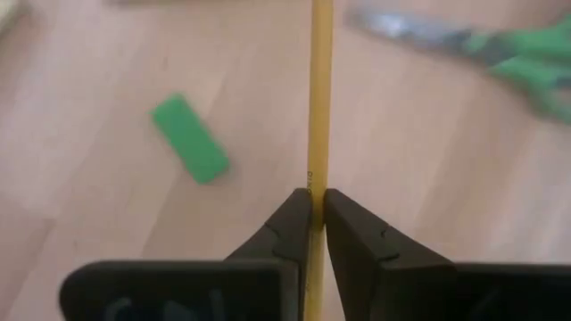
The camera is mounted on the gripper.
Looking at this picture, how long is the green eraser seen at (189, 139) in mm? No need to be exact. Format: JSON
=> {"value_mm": 52}
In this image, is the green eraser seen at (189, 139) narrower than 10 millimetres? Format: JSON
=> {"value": false}
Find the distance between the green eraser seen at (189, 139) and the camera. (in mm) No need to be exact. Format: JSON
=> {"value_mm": 160}
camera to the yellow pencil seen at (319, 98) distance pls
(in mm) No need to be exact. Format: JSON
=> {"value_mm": 103}
